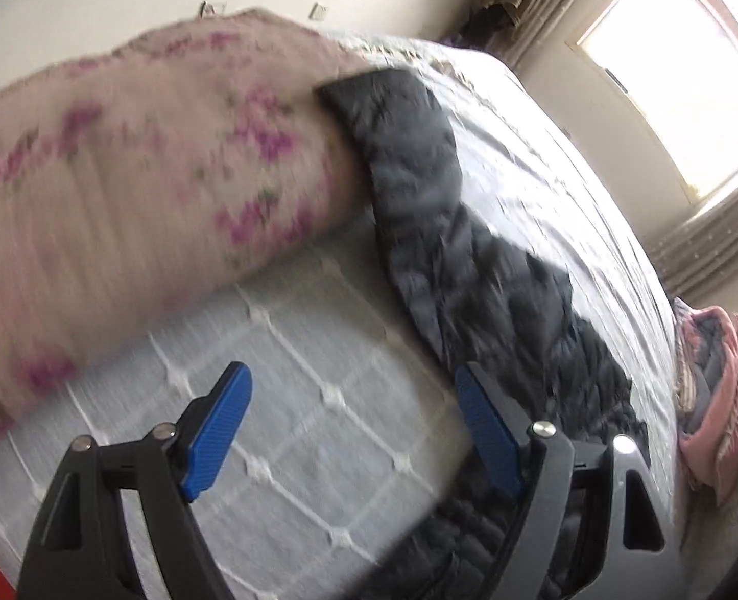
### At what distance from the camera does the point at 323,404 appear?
0.191 m

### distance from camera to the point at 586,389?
0.299 m

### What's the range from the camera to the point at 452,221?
0.286 m

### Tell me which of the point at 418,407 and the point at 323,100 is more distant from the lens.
the point at 418,407

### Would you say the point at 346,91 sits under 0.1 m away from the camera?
no

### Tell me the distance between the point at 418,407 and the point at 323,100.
0.231 m

